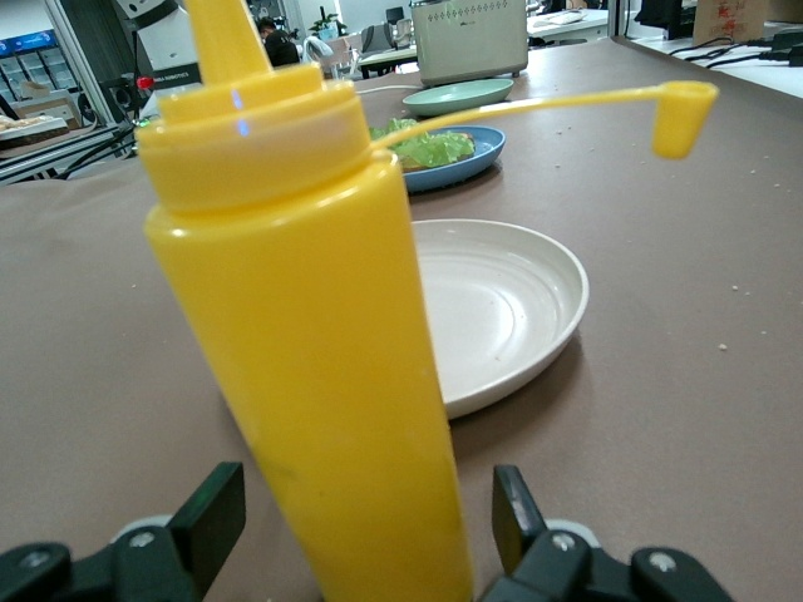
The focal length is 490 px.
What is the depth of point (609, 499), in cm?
17.0
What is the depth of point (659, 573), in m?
0.10
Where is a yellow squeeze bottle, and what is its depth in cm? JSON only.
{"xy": [280, 231], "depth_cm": 6.9}
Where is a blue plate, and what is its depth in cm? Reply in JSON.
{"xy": [422, 181], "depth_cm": 47.3}
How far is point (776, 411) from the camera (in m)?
0.19
